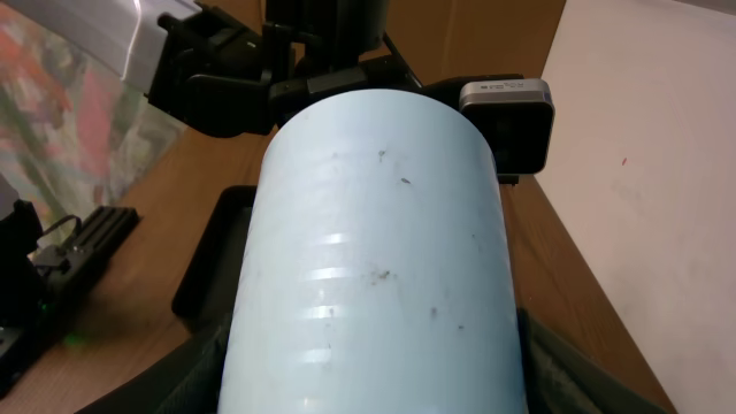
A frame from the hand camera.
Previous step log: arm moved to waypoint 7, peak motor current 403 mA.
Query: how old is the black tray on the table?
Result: can't tell from the photo
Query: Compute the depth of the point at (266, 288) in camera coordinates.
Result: About 79 mm.
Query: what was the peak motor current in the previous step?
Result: 403 mA
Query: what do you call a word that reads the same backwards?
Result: a palindrome
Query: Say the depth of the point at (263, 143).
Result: About 873 mm.
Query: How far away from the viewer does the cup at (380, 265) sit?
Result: About 73 mm.
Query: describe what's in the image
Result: A pale, scuffed cylindrical object fills the middle of the view, with a wooden surface, a black tray, and black and silver robot or camera hardware behind it.
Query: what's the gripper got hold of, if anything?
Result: looks like a pale, cup-like cylinder
